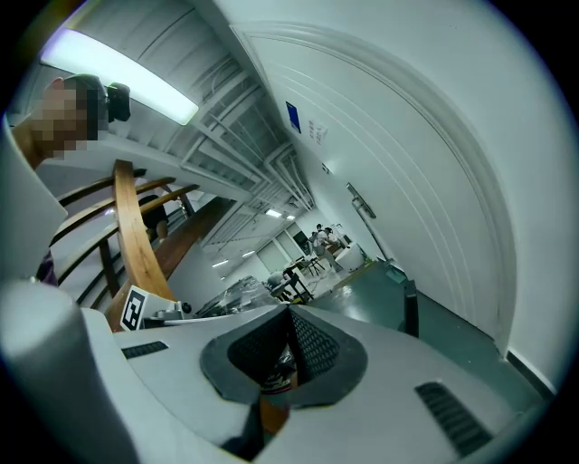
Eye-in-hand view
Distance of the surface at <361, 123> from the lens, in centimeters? 43.6 cm.
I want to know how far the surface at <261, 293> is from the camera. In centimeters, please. 134.4 cm.
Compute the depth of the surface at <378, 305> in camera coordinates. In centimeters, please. 120.0 cm.
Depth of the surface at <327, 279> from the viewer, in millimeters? 3615 mm.
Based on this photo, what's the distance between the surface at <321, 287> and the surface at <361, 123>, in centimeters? 350.6 cm.
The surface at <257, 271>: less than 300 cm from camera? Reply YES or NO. NO.
